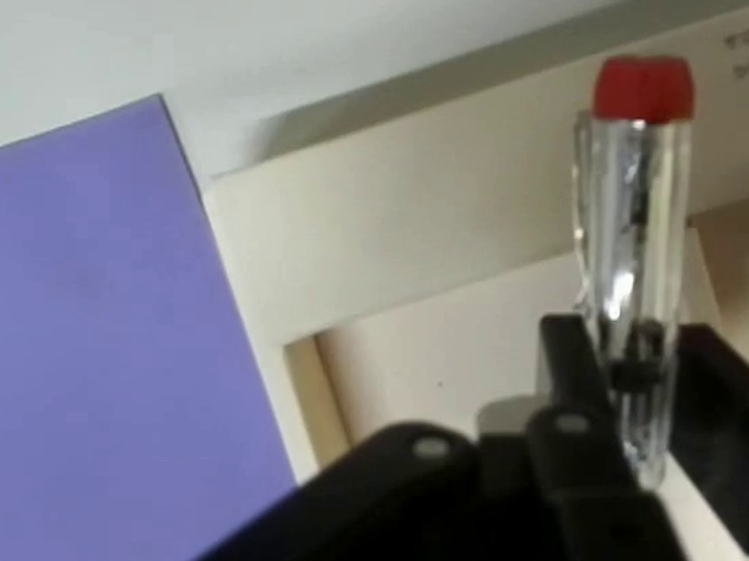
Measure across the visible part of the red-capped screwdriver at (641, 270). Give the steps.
Actual size ≈ 1.6 cm
Edges: (580, 267), (682, 273)
Size in pixels = √((682 - 580)² + (273 - 267)²) = 102 px
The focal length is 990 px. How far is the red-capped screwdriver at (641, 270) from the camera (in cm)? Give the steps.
Distance = focal length · actual size / size in pixels = 990 · 1.6 / 102 = 15.5 cm
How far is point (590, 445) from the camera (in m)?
0.123
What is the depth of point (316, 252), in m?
0.198
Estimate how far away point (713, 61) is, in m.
0.188
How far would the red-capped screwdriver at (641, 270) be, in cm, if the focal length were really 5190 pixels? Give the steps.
Distance = focal length · actual size / size in pixels = 5190 · 1.6 / 102 = 81.4 cm
